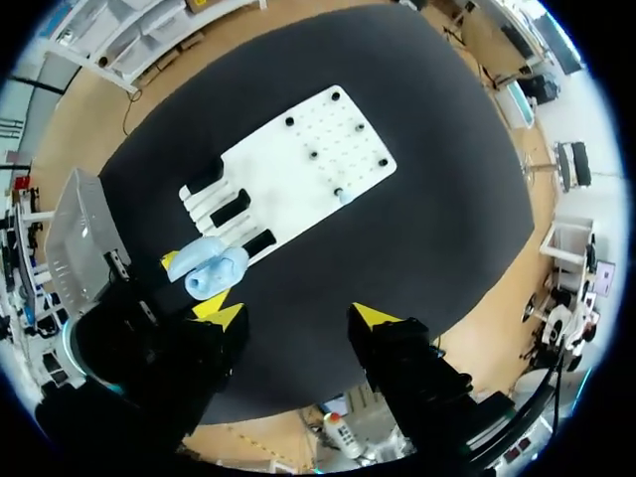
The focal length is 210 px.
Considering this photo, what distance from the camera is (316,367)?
326mm

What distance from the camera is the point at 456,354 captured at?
1.000m

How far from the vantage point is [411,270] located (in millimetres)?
308

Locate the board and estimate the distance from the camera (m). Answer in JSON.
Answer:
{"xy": [297, 169], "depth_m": 0.280}

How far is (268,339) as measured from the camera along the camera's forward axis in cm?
31.7

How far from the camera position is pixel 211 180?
25.7 cm

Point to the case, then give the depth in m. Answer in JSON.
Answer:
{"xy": [214, 269], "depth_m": 0.128}

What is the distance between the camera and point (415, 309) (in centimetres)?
31.8

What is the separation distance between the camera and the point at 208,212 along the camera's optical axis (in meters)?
0.284

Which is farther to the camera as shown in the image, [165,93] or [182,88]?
[165,93]

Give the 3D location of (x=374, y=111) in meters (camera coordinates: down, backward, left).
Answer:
(-0.186, -0.275, -0.107)

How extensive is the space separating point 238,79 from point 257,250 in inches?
10.99

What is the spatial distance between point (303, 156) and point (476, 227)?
341 millimetres

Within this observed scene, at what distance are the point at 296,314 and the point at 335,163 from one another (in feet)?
0.768

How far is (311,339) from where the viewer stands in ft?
1.047

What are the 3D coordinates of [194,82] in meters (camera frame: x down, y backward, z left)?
(-0.263, -0.263, 0.196)

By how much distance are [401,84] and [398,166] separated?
0.156 m

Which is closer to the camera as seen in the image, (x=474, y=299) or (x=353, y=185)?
(x=353, y=185)
